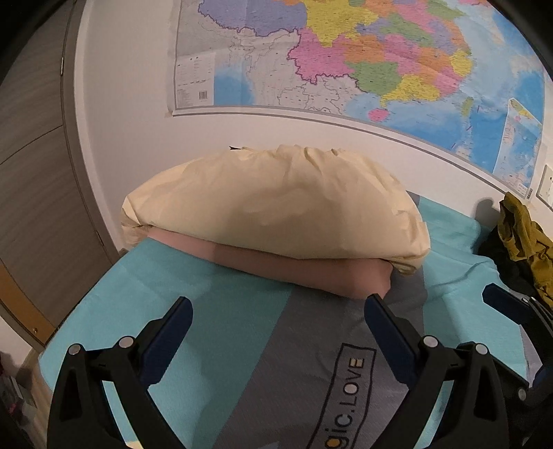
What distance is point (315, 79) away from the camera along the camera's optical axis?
32.9 cm

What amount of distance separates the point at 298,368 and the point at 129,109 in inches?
34.45

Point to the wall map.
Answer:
[363, 59]

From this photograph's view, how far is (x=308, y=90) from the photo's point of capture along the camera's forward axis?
0.349m

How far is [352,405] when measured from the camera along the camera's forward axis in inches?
5.14

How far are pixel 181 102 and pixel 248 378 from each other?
62.0 cm

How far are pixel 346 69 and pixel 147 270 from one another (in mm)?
470

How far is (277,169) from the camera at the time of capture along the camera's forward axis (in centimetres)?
28.1

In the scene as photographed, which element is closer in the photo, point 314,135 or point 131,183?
point 314,135

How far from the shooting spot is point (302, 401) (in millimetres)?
137

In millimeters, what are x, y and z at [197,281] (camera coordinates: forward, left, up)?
(233, 92, -55)

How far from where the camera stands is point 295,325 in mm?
199

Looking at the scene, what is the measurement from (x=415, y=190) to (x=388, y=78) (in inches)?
9.32

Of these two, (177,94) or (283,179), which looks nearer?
(283,179)

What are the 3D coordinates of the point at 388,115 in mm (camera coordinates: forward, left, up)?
(316, -215, 227)

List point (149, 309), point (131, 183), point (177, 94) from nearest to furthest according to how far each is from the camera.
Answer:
point (149, 309), point (177, 94), point (131, 183)

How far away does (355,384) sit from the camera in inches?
5.79

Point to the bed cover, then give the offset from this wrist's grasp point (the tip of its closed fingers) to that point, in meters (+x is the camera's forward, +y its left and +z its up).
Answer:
[221,311], offset (0.076, 0.056, -0.045)

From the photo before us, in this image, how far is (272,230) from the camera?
21.2 centimetres
